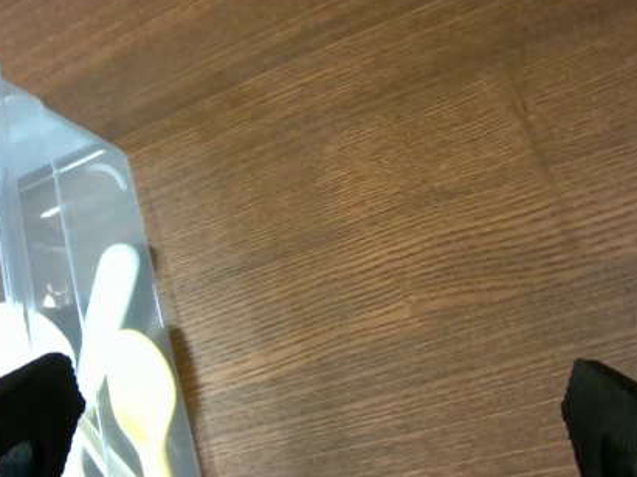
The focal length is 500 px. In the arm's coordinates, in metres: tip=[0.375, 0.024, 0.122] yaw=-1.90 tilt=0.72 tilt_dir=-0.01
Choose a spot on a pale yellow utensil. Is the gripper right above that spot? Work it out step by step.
Pale yellow utensil: pixel (137, 369)
Where the gripper would land: (402, 348)
Gap right in the image ≈ -0.123 m
Gap up in the image ≈ -0.011 m
Image right, in the arm's axes = (cos(yaw), sin(yaw)) = (cos(-1.90), sin(-1.90)) = (-0.323, -0.946)
Image up, in the arm's axes = (-sin(yaw), cos(yaw)) = (0.946, -0.323)
Move = gap right × image right + gap up × image up = -0.123 × (-0.323, -0.946) + (-0.011) × (0.946, -0.323) = (0.029, 0.120) m
New position = tip + move = (0.375, 0.024) + (0.029, 0.120) = (0.404, 0.144) m
Distance to move = √(0.029² + 0.120²) = 0.123 m
Lined up (within 0.02 m)? 0.123 ≥ 0.02, so no
